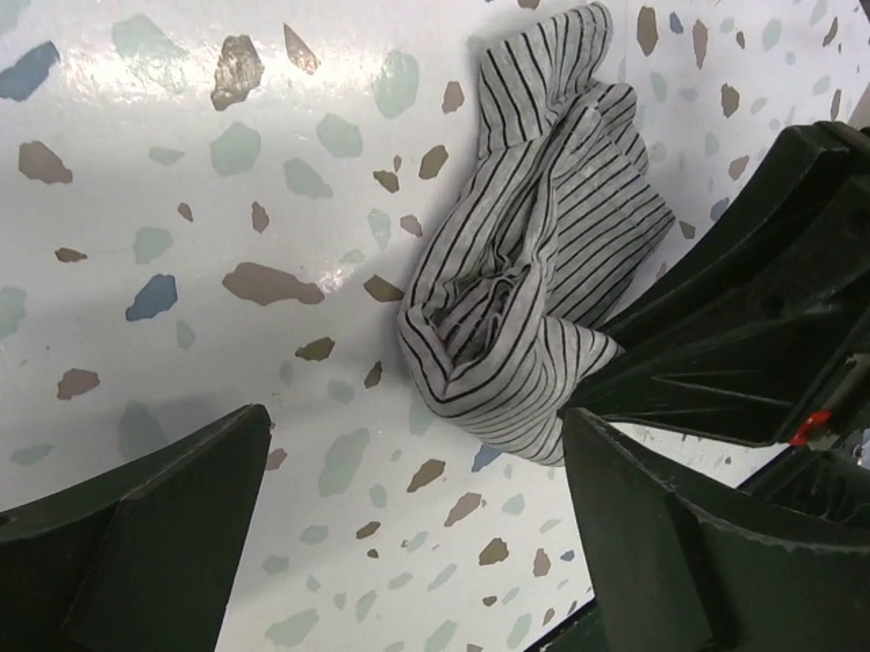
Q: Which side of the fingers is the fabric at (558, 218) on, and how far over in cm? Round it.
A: Right 5 cm
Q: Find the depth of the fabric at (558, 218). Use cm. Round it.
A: About 21 cm
